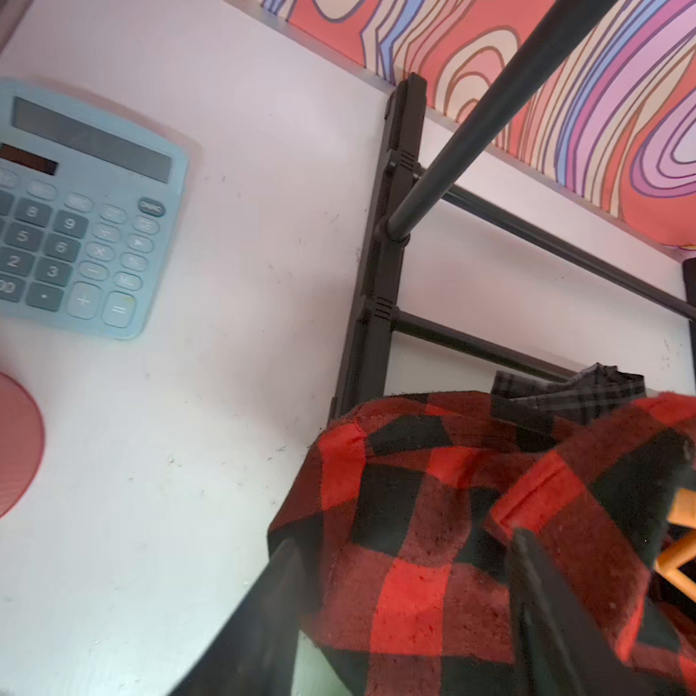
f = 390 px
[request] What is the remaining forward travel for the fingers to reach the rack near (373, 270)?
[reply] Looking down the gripper's axis, the fingertips are behind the rack near (373, 270) by 29 cm.
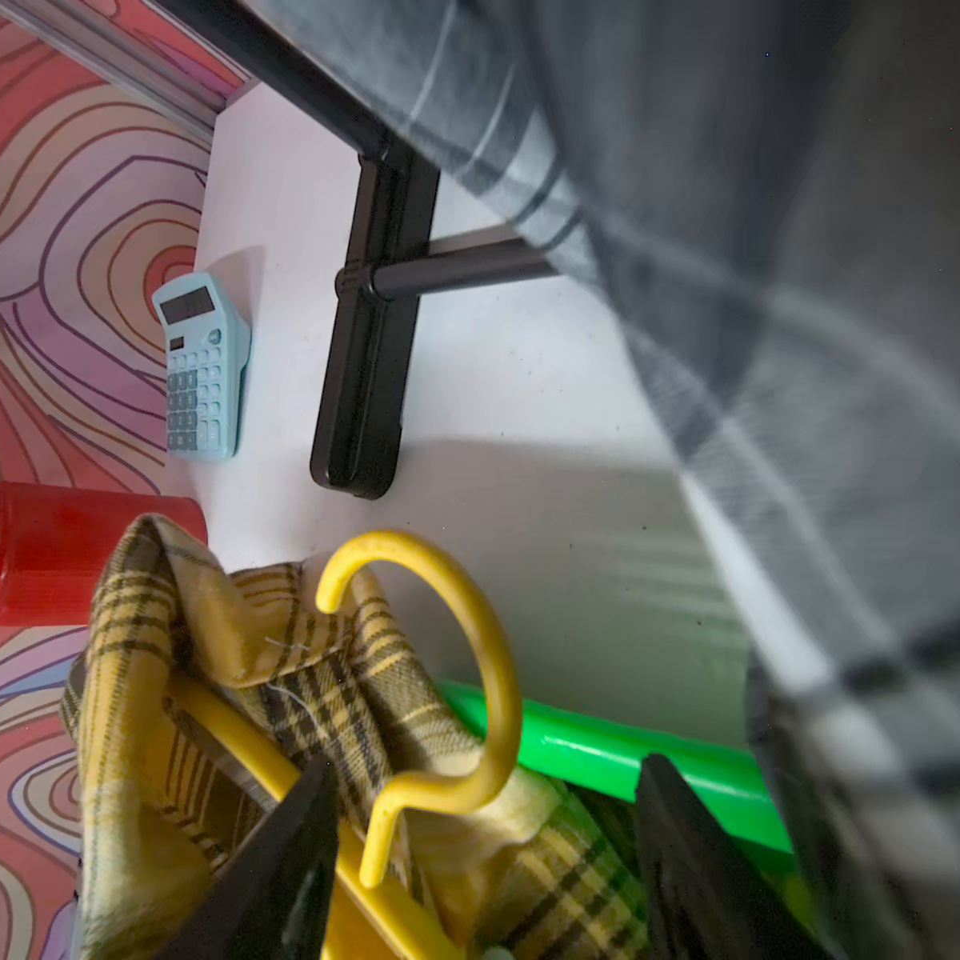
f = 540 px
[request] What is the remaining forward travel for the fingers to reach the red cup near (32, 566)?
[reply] Looking down the gripper's axis, the fingertips are behind the red cup near (32, 566) by 25 cm.
